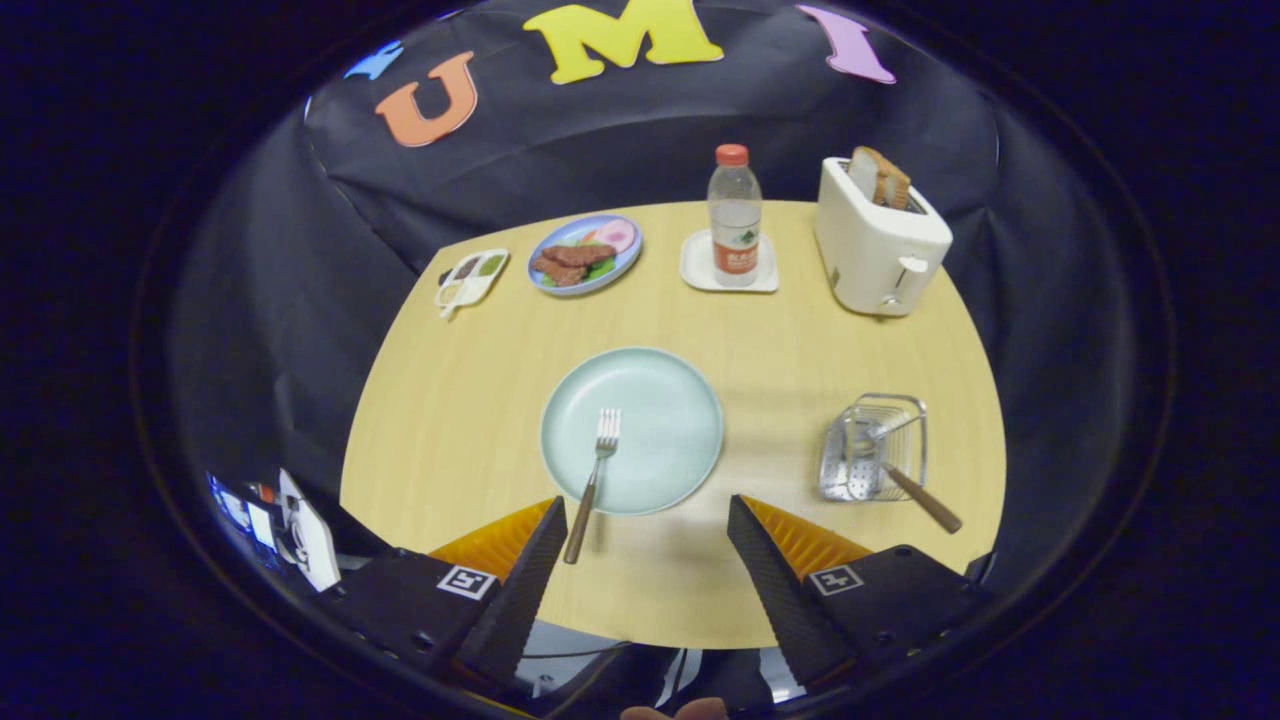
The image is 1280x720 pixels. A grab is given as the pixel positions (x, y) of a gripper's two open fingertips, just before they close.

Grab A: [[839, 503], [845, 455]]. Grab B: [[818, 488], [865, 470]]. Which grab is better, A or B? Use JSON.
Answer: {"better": "B", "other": "finger_hits_object"}

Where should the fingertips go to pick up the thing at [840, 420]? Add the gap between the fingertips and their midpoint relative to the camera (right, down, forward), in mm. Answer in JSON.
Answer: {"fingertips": [[813, 457], [870, 477]], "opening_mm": 69, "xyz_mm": [186, 114, 254]}

